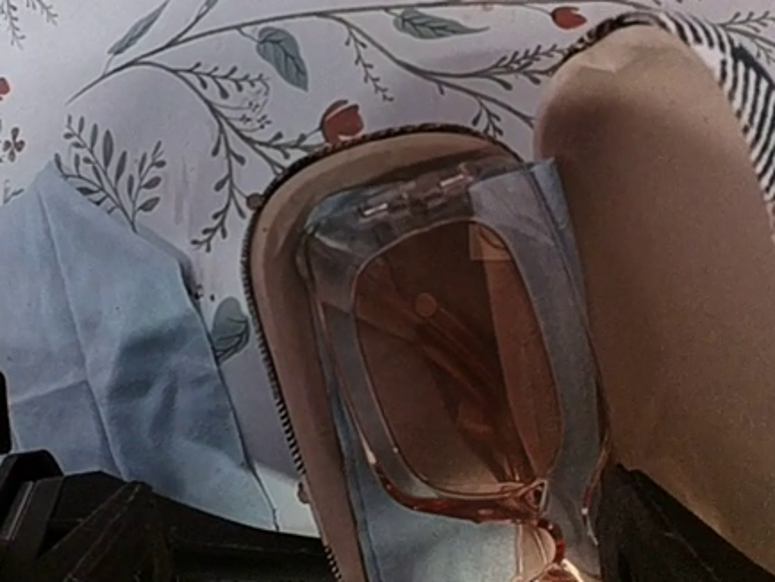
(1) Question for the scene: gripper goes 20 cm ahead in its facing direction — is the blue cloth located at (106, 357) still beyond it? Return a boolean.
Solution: False
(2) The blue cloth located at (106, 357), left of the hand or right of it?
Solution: Left, no doubt.
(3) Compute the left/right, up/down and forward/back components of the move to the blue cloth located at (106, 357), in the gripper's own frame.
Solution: It's 8.3 cm to the left, 2.7 cm down and 7.1 cm forward.
